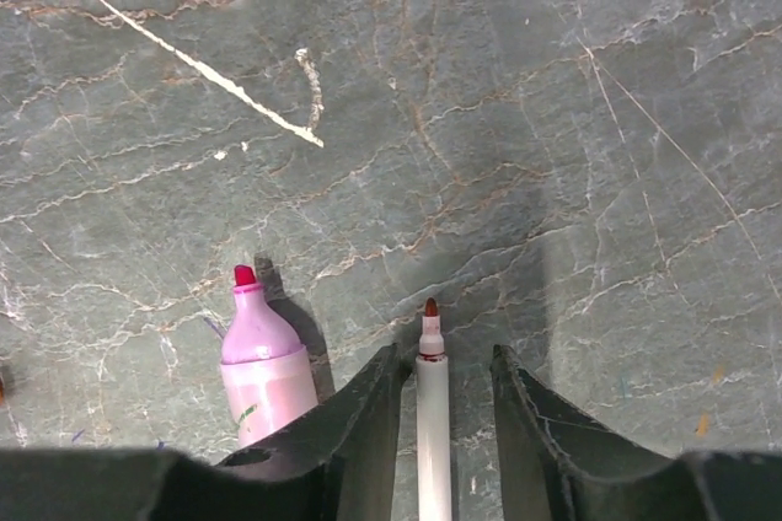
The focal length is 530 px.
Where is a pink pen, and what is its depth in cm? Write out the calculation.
Location: (264, 365)
Edge pixels: (222, 360), (300, 342)
Apparent size = sqrt((300 - 222)^2 + (360 - 342)^2) = 80 px
True size: about 2.1 cm
Depth = focal length * true size / apparent size = 530 * 2.1 / 80 = 13.9 cm
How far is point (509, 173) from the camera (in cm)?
14.4
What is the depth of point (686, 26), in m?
0.14
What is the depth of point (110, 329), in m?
0.15
